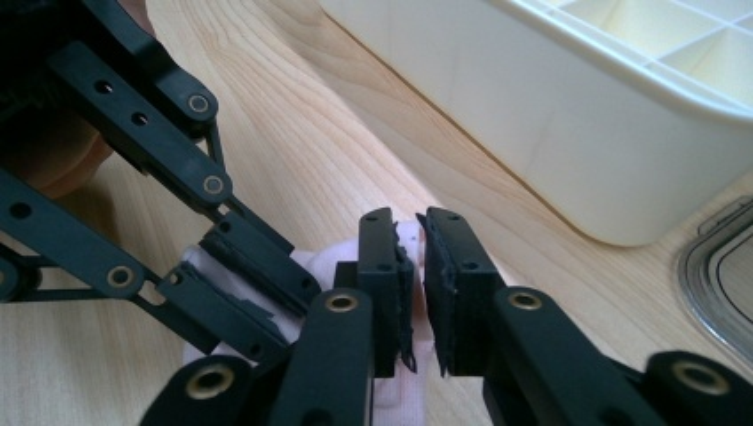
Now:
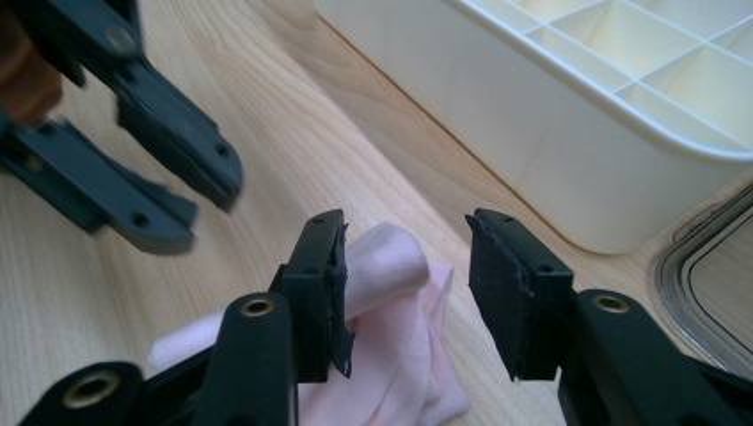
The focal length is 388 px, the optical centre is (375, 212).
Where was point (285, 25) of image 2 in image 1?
[289, 21]
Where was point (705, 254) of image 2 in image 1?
[736, 249]
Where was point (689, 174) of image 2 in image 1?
[716, 144]
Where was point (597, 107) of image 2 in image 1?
[609, 74]
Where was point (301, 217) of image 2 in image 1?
[294, 203]
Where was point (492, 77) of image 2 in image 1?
[496, 54]
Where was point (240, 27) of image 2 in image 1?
[245, 23]
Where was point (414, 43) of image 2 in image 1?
[417, 28]
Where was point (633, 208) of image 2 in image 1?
[651, 189]
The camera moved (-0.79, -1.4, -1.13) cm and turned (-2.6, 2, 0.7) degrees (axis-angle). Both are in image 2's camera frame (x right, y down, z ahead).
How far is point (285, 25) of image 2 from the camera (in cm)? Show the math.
Match in image 1: (289, 21)
Lens distortion: small
Without the rotation = (289, 21) rotated by (2.6, -2, -0.7) degrees = (270, -2)
Parallax in y = -2 - 25 = -27 px
Pixels from centre = -2 - 212 = -214 px
Depth = (focal length * move down - pixels from centre * move ahead) / parallax = (388 * (-1.4) - (-214) * (-1.13)) / (-27) = (-543.2 - 241.82) / (-27) = -785.02 / (-27) = 29.1 cm
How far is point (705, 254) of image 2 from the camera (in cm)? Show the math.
Match in image 1: (736, 249)
Lens distortion: small
Without the rotation = (736, 249) rotated by (2.6, -2, -0.7) degrees = (711, 226)
Parallax in y = 226 - 254 = -28 px
Pixels from centre = 226 - 212 = 14 px
Depth = (focal length * move down - pixels from centre * move ahead) / parallax = (388 * (-1.4) - 14 * (-1.13)) / (-28) = (-543.2 - (-15.82)) / (-28) = -527.38 / (-28) = 18.8 cm
